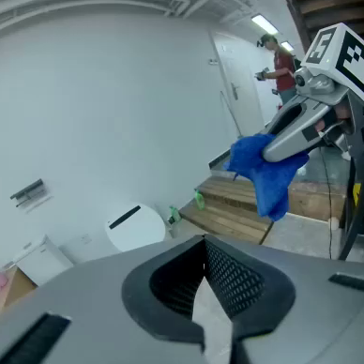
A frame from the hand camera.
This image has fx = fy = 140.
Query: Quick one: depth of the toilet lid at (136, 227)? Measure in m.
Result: 1.071 m.
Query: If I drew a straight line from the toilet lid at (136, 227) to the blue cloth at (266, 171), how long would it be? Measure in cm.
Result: 107.1 cm.
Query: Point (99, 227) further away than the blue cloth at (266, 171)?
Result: Yes.
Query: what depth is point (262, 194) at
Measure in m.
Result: 0.177 m.
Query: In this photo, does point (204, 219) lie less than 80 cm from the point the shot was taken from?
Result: No.
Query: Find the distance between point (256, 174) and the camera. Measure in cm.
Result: 18.4 cm.
